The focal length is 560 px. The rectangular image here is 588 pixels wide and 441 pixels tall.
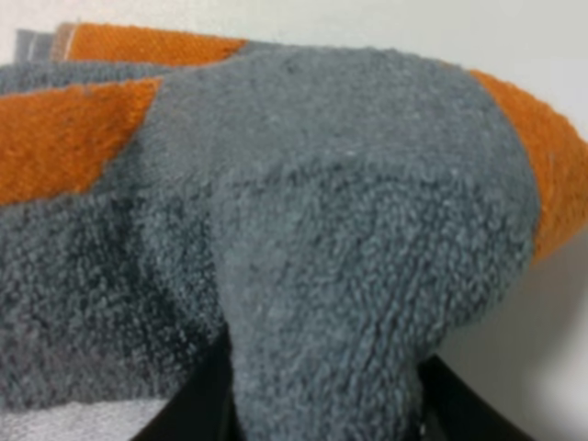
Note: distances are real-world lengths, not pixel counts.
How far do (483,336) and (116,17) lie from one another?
118mm

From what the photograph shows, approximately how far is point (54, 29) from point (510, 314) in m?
0.131

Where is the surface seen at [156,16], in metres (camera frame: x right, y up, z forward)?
(-0.035, 0.052, 0.143)

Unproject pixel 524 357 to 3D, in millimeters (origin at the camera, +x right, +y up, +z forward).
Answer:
(49, -29, 120)

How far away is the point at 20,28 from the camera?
0.480 ft

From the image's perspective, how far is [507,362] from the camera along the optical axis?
0.396 ft

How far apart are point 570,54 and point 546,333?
0.061 m

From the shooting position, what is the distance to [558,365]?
4.69 inches

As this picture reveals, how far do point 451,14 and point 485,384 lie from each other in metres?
0.083

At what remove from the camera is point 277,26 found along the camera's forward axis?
136 mm

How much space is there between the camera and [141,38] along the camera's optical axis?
0.418 feet

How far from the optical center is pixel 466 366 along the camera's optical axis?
0.122m

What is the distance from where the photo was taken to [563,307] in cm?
12.0

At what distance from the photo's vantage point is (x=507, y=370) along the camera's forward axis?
0.395ft

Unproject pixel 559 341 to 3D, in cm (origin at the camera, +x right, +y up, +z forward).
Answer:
(5.6, -2.5, 12.0)

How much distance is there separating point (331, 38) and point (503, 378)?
0.086 meters

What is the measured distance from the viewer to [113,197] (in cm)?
10.4

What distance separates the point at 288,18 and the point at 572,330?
3.75 inches
